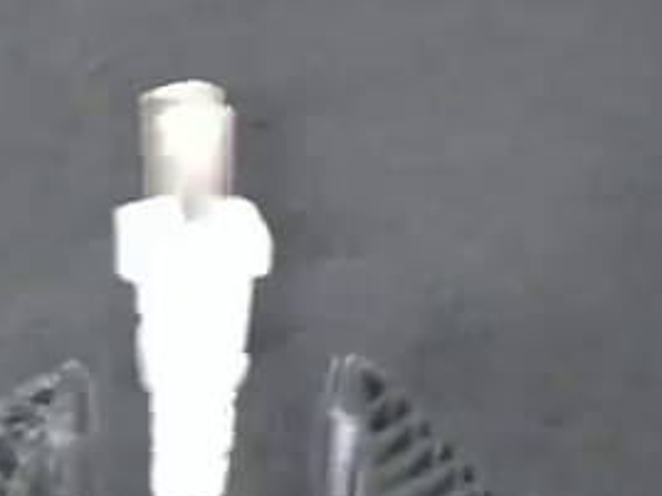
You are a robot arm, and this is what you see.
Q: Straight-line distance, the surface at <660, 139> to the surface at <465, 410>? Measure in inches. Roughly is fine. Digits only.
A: 2
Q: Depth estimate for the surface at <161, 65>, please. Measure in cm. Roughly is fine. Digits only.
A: 14
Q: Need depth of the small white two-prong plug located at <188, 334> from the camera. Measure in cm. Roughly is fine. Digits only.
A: 13
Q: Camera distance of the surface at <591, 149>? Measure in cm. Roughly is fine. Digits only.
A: 15
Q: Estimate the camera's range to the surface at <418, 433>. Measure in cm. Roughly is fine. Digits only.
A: 12
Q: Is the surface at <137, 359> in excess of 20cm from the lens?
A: no
